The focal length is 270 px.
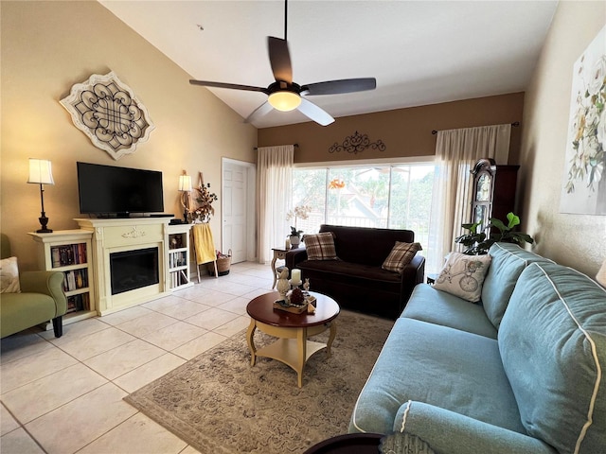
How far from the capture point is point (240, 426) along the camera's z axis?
1610 mm

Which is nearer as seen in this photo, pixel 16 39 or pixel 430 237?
pixel 16 39

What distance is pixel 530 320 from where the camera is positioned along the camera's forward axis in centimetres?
118

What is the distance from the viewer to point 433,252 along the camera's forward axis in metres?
4.25

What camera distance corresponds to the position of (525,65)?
3.16m

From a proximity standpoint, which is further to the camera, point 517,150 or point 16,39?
point 517,150

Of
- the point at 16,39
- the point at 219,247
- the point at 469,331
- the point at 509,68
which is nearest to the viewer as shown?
the point at 469,331

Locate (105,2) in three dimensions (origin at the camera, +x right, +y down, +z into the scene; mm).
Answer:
(-2319, -2641, 3201)

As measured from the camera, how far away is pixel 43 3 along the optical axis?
2.79 metres

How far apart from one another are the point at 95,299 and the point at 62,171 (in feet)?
4.91

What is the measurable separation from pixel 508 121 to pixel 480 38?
55.4 inches

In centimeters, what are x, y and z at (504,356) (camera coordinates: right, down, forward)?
(99, 63, 133)

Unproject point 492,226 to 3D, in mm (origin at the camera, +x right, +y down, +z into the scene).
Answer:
(2094, -5, 3006)

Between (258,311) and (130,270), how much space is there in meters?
2.24

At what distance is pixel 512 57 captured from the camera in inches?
120

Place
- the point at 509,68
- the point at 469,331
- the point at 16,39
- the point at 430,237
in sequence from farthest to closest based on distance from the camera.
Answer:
the point at 430,237 > the point at 509,68 > the point at 16,39 > the point at 469,331

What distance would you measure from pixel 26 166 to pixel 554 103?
5.05 metres

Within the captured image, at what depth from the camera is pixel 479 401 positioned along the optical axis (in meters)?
1.14

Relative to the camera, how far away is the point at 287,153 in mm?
5402

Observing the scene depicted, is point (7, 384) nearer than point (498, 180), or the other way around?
point (7, 384)

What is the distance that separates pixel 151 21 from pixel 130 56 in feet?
1.78

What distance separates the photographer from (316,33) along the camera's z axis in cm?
301

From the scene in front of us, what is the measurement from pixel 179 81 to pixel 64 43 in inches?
55.7
